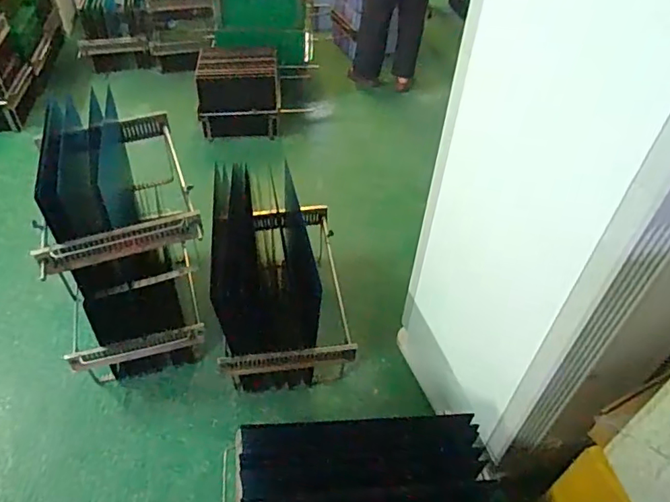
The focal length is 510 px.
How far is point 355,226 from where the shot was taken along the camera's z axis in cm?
280.0

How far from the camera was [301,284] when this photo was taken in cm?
170.6

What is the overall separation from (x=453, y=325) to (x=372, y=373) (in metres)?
0.445

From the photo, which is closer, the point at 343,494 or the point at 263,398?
the point at 343,494

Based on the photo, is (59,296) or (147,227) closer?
(147,227)

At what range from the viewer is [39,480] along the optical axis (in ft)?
5.037

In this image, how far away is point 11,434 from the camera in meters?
1.636

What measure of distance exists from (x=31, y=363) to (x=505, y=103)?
5.813ft

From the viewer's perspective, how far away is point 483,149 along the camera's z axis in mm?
1225

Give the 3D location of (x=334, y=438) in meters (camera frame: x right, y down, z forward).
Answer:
(-0.003, 0.483, 1.328)

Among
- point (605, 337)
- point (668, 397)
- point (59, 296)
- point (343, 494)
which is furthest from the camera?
point (59, 296)

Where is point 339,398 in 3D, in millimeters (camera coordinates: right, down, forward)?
(12, 522, 1828)

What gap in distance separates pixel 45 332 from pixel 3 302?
12.03 inches

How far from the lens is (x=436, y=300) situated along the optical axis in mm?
1650

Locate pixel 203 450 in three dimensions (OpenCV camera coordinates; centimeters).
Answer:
(-42.6, 64.4, 163.0)

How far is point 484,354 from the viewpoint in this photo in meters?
1.462

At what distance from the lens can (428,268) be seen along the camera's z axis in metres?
1.645

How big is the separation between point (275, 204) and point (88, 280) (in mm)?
684

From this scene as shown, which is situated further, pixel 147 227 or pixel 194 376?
pixel 194 376

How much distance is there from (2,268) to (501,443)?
207.1 cm

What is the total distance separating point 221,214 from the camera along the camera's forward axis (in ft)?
5.690

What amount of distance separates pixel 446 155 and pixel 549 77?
0.409m

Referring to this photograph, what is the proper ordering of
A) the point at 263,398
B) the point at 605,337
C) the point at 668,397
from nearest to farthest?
the point at 668,397, the point at 605,337, the point at 263,398
